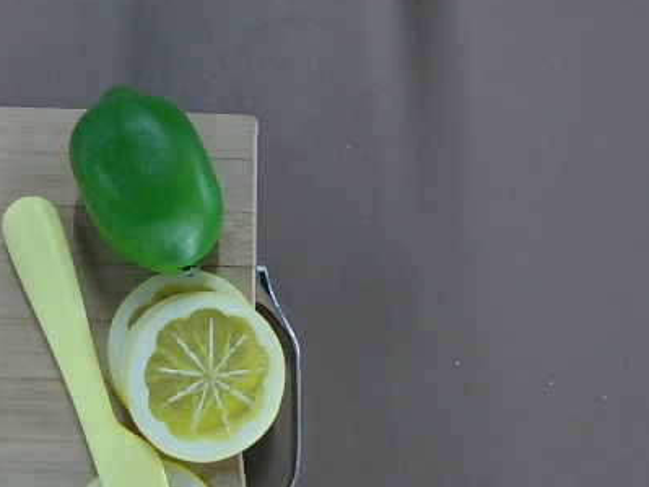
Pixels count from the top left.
estimated depth of the surface at (405,481) (cm): 30
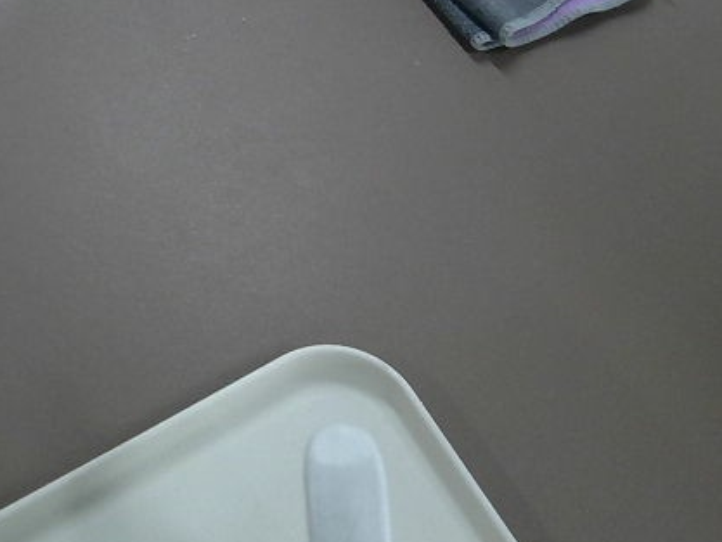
estimated depth of the surface at (94,42) (cm): 35
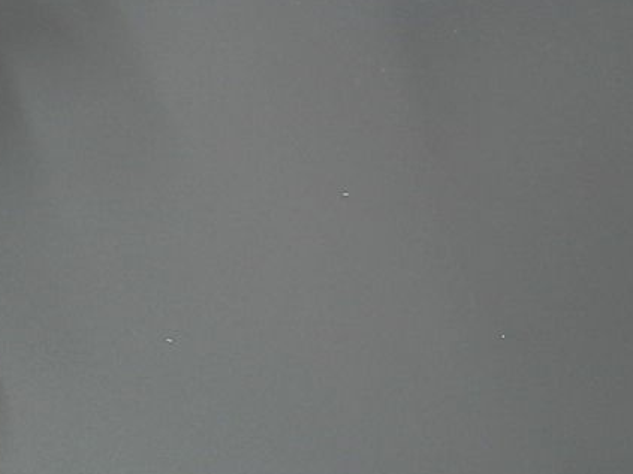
estimated depth of the surface at (376,394) (cm): 31
